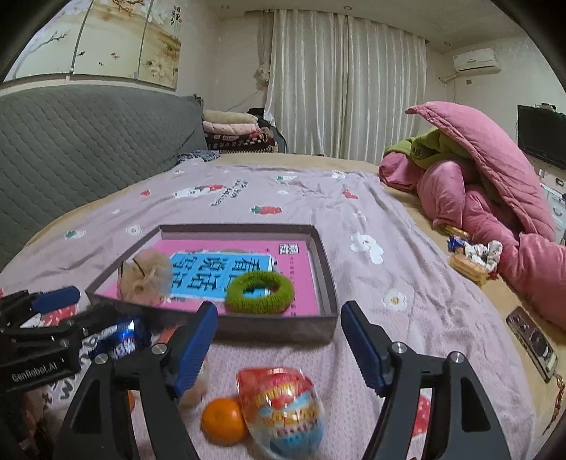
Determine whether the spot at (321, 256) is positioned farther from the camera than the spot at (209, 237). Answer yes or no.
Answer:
No
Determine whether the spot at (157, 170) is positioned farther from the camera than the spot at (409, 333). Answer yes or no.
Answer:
Yes
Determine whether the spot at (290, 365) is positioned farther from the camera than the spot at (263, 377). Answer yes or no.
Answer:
Yes
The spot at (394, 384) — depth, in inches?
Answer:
2.2
